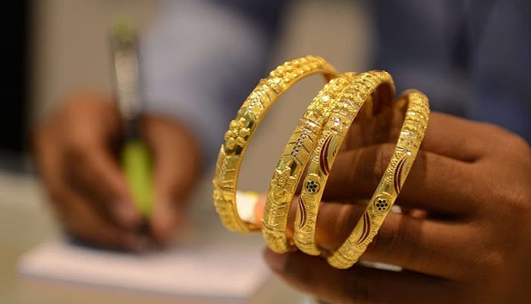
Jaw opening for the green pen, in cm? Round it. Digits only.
1

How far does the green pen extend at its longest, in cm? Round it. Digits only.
13

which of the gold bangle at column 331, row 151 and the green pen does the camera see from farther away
green pen

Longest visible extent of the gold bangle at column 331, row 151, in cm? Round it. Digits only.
7

